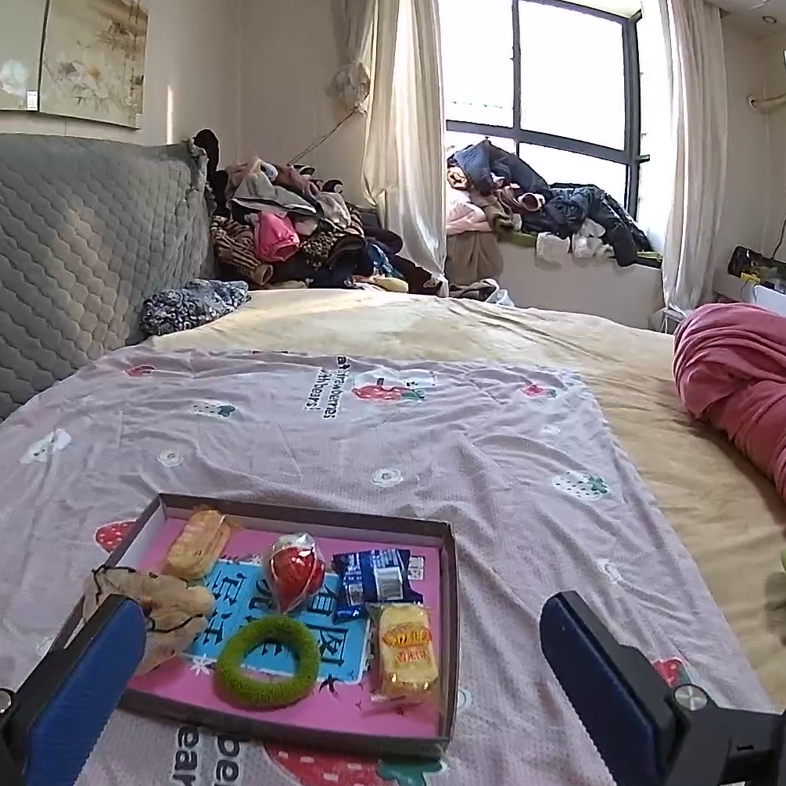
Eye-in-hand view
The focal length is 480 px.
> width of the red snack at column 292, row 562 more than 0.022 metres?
Yes.
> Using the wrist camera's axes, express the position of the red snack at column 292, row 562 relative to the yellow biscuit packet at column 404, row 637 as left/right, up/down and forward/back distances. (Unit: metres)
0.09 metres left, 0.05 metres up and 0.04 metres forward.
